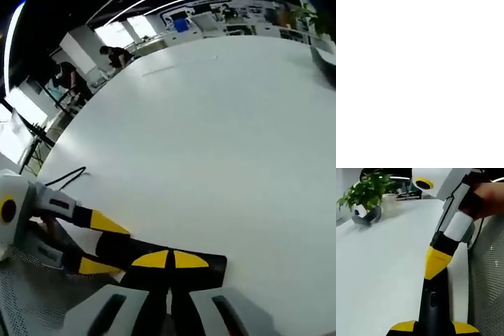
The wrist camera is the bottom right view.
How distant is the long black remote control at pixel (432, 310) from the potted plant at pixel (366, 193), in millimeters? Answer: 633
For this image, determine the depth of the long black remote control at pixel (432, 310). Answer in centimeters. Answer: 10.6
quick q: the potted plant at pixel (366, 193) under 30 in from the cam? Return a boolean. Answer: True
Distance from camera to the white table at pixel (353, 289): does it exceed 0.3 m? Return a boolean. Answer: False
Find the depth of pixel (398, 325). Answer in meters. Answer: 0.084
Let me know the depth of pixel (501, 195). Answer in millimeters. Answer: 104
